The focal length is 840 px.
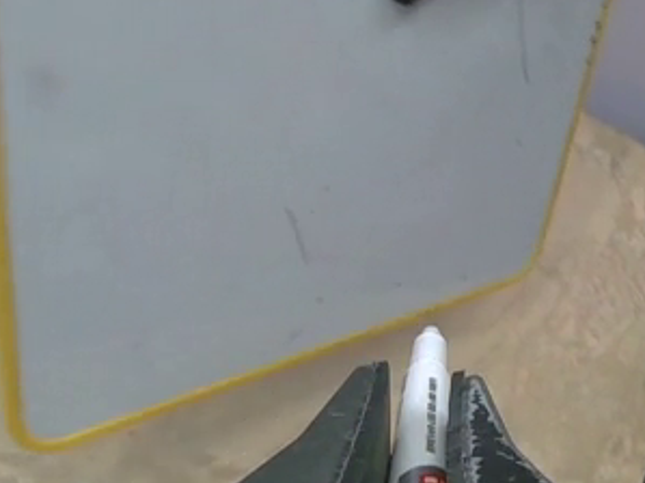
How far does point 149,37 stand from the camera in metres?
0.280

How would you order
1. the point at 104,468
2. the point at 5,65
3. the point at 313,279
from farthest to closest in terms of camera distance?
the point at 104,468 > the point at 313,279 > the point at 5,65

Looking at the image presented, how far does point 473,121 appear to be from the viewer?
0.392 m

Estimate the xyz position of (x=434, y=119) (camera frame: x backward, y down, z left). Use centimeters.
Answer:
(-37.6, -5.5, -5.1)

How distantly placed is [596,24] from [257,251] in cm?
20.8

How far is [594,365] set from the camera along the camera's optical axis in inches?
20.40

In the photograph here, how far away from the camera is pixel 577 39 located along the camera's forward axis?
16.00 inches

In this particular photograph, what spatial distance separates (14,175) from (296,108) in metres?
0.103

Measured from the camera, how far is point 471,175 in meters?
0.410

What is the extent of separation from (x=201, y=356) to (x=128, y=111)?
0.117 meters

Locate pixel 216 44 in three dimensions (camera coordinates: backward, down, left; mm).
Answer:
(-295, -67, 35)

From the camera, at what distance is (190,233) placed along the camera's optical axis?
329 millimetres

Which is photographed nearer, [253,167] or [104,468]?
[253,167]

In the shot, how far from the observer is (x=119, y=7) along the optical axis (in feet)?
0.886

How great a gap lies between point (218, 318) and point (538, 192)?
0.195m

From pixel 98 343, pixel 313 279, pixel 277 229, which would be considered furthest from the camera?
pixel 313 279

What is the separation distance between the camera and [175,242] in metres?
0.327

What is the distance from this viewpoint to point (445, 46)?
357 mm

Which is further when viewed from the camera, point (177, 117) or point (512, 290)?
point (512, 290)

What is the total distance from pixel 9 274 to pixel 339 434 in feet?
0.699

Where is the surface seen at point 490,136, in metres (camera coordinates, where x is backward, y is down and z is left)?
(-0.405, -0.051, -0.082)

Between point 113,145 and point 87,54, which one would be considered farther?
point 113,145

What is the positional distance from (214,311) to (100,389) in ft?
0.170
